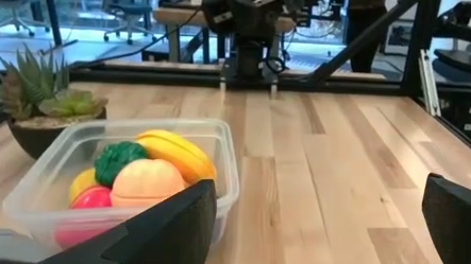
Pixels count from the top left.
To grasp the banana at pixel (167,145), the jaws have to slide left.
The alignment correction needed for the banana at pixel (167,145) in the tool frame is 0.125 m left and 0.071 m down.
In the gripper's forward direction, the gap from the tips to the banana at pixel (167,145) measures 0.213 m.
